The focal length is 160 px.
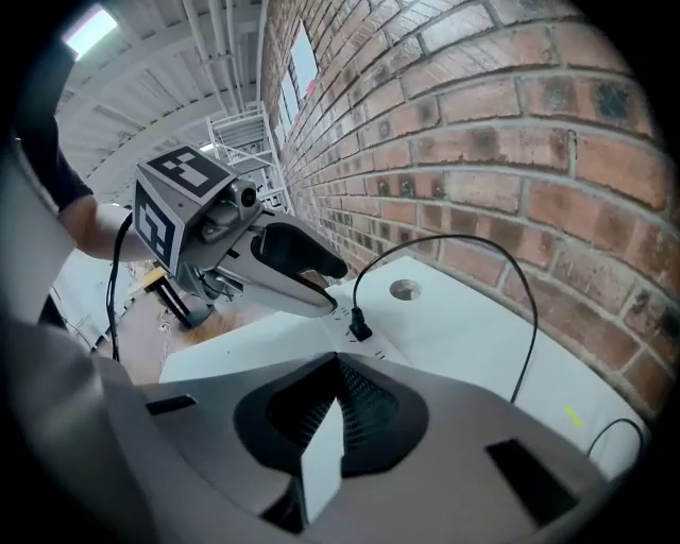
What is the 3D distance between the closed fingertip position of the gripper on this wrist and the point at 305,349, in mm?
122

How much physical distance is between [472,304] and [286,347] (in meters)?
0.290

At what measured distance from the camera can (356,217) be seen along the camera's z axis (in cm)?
52.9

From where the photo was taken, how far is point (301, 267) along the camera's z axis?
0.565 ft

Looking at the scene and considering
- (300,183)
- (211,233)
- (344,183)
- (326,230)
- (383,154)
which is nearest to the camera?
(211,233)

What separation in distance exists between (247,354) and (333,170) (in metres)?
0.616

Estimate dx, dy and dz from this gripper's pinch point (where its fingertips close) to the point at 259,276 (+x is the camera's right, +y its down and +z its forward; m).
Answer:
(-0.050, -0.047, 0.001)

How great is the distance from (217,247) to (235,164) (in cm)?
189.5

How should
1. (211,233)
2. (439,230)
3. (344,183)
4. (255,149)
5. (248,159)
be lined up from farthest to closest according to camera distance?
(255,149), (248,159), (344,183), (439,230), (211,233)

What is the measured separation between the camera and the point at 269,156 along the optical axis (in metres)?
1.470

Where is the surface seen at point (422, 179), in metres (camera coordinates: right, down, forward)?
(0.149, -0.161, 0.246)

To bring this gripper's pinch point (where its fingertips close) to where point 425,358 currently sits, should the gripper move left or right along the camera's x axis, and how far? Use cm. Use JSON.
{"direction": "right", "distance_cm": 10.9}

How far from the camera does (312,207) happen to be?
999 mm

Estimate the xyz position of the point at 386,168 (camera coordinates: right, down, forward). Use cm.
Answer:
(10.4, -22.2, 31.2)

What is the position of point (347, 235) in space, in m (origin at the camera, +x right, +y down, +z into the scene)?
(0.036, -0.139, 0.659)

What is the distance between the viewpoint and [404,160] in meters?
0.262

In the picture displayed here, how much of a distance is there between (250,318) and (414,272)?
5.066 ft

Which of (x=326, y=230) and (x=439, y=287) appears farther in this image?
(x=326, y=230)

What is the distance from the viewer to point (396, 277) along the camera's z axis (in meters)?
0.303

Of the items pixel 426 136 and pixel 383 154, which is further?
pixel 383 154

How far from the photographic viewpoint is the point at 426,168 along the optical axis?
0.228 meters

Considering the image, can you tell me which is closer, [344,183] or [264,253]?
[264,253]

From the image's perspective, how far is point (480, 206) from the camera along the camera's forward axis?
17.4cm

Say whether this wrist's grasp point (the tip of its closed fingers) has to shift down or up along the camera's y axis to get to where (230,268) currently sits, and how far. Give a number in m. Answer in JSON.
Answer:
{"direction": "up", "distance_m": 0.053}

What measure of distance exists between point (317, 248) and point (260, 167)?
7.793 ft

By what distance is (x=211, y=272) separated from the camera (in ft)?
0.331

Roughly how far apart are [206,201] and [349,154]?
0.453 m
